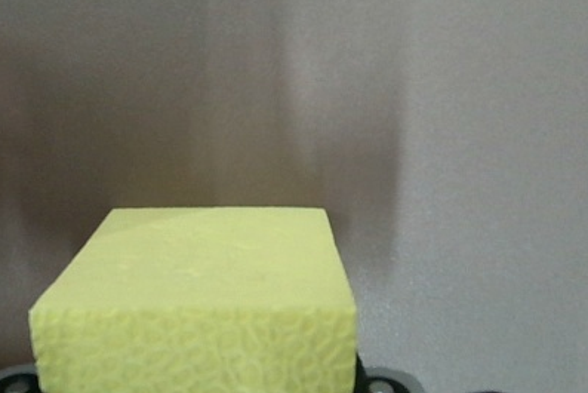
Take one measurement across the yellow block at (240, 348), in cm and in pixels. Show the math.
Real size: about 5.9 cm
Opposite edges: (34, 348), (354, 348)
Apparent size = 354 - 34 = 320 px
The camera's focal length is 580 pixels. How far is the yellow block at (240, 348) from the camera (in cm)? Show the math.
Distance = focal length * real size / apparent size = 580 * 5.9 / 320 = 10.7 cm
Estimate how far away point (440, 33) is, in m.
0.153
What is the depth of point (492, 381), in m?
0.171
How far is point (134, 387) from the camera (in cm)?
10.6
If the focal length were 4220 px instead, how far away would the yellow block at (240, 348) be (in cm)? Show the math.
Distance = focal length * real size / apparent size = 4220 * 5.9 / 320 = 77.8 cm
